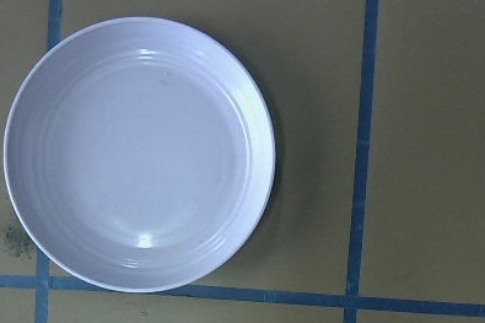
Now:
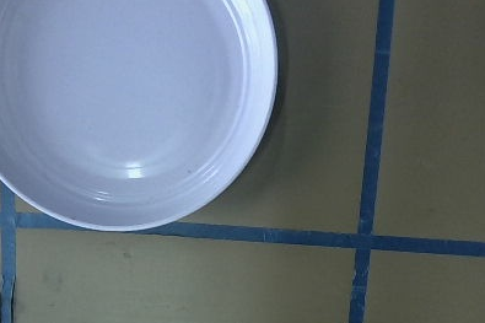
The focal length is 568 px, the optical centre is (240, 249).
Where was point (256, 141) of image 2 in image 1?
[257, 217]
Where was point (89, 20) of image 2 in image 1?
[118, 116]
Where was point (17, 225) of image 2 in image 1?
[50, 287]
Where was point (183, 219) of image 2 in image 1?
[194, 282]
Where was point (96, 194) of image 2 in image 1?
[119, 260]
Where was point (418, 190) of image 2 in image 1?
[396, 258]
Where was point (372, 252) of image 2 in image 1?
[358, 311]
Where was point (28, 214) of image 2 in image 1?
[60, 277]
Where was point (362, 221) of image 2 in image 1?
[349, 284]
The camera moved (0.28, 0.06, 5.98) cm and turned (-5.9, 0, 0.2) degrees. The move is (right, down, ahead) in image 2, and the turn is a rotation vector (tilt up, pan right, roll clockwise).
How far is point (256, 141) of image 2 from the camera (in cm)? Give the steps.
In image 1: (257, 217)
Lens distortion: small
With the camera's turn undone = (257, 217) rotated by (5.9, 0, -0.2) degrees = (257, 158)
Parallax in y = 158 − 141 = 17 px
Pixels from centre = 158 − 249 = -91 px
Depth = (focal length × move down − pixels from centre × move ahead) ÷ parallax = (568 × 0.06 − (-91) × 5.98) ÷ 17 = (34.08 − (-544.18)) ÷ 17 = 578.26 ÷ 17 = 34.0 cm
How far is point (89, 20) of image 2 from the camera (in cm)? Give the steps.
In image 1: (118, 116)
Lens distortion: small
With the camera's turn undone = (118, 116) rotated by (5.9, 0, -0.2) degrees = (114, 53)
Parallax in y = 53 − 20 = 33 px
Pixels from centre = 53 − 249 = -196 px
Depth = (focal length × move down − pixels from centre × move ahead) ÷ parallax = (568 × 0.06 − (-196) × 5.98) ÷ 33 = (34.08 − (-1172.08)) ÷ 33 = 1206.16 ÷ 33 = 36.6 cm
